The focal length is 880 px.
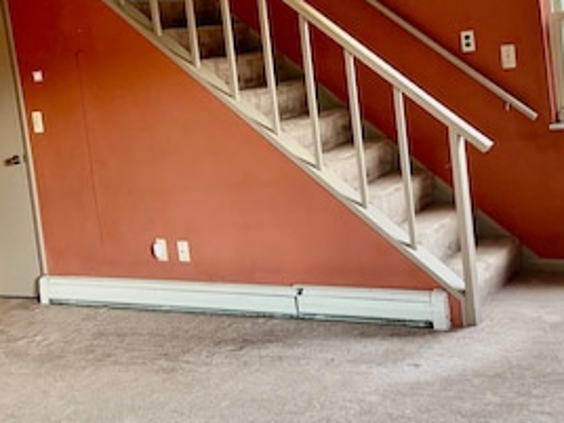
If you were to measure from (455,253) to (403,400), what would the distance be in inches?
50.0

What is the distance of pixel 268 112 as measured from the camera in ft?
15.5

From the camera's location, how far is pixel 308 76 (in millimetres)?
4225

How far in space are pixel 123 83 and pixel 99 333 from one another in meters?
1.39

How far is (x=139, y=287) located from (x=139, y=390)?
52.6 inches

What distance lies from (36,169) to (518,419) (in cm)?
335

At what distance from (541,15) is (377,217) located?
135 centimetres

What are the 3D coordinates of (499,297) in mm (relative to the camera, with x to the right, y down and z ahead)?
(1071, 416, 4483)

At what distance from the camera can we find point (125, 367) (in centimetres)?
418

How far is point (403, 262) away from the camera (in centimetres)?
427

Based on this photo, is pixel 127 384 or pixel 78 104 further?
pixel 78 104

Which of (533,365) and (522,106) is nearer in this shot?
(533,365)

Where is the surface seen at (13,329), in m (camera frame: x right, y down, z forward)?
(-1.50, 0.65, 4.96)

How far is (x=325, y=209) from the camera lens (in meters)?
4.46

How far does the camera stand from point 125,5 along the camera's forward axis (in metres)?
4.86

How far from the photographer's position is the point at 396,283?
4.31 metres

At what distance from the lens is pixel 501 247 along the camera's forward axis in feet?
15.6

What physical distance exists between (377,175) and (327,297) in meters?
0.81

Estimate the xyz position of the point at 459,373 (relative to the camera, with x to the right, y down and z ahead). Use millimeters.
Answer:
(707, 639, 3656)

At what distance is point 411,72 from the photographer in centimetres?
488

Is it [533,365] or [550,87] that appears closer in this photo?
[533,365]
